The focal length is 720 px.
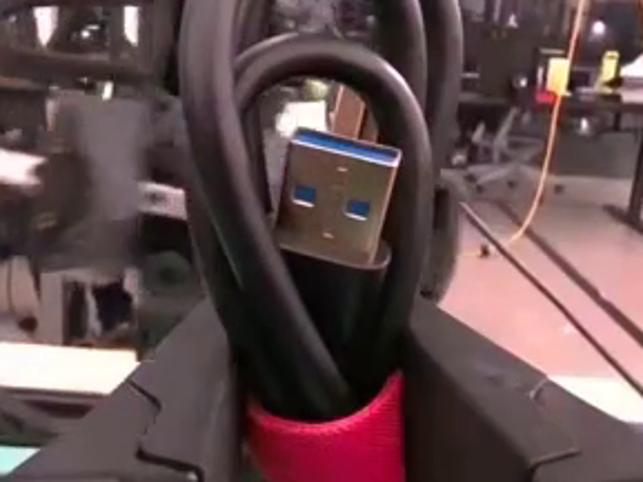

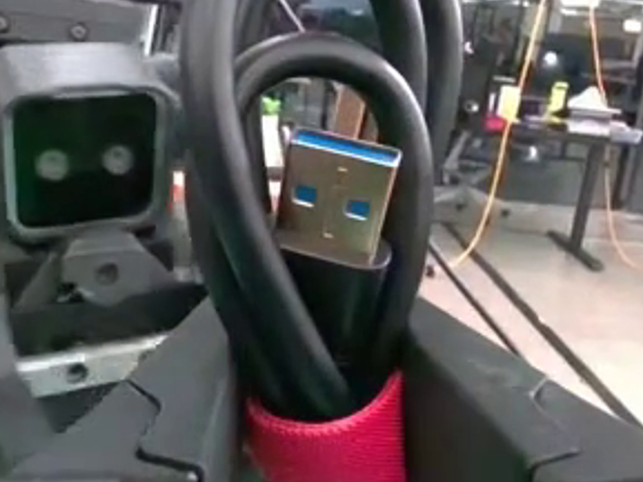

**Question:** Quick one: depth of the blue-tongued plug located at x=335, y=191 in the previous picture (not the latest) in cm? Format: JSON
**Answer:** {"answer_cm": 9}

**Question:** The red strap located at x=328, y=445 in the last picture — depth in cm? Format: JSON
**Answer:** {"answer_cm": 9}

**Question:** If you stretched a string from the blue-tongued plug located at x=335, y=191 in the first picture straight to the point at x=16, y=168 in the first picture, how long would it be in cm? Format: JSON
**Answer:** {"answer_cm": 19}

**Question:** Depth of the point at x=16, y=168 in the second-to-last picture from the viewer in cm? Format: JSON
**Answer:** {"answer_cm": 24}

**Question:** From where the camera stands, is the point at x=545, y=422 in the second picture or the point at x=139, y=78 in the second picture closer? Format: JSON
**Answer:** {"answer": "point at x=545, y=422 in the second picture"}

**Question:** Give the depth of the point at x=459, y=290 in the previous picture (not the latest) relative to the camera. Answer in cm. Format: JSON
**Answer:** {"answer_cm": 333}

